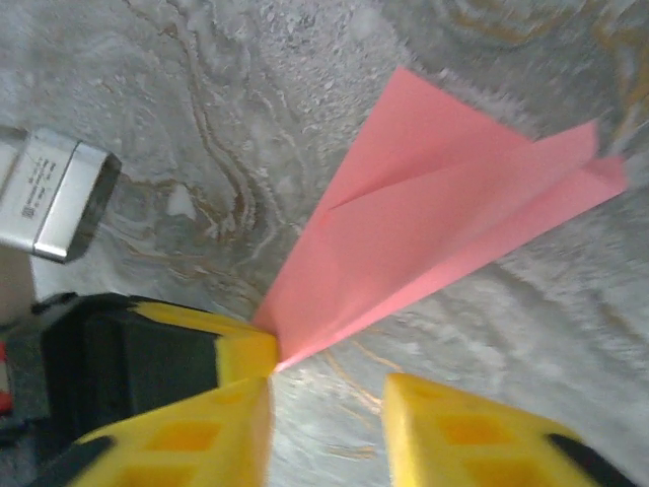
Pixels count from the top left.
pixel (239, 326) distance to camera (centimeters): 18.0
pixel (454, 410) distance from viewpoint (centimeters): 7.2
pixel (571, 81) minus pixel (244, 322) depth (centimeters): -7.3
